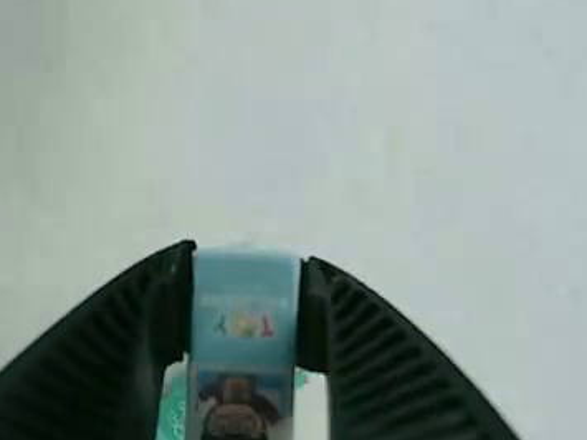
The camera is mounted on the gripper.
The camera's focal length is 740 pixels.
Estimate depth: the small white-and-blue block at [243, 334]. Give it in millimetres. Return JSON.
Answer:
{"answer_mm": 125}
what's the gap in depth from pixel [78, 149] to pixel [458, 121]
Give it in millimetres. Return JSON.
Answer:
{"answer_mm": 38}
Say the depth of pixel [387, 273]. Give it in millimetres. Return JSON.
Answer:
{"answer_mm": 250}
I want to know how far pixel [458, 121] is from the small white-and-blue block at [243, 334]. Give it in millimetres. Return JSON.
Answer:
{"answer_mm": 149}
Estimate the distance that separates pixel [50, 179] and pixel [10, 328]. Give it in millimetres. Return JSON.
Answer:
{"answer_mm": 44}
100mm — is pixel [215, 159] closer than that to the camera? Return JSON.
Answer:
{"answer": false}
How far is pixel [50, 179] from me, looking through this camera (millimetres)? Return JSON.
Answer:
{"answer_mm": 210}
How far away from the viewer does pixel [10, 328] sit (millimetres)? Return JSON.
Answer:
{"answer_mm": 214}
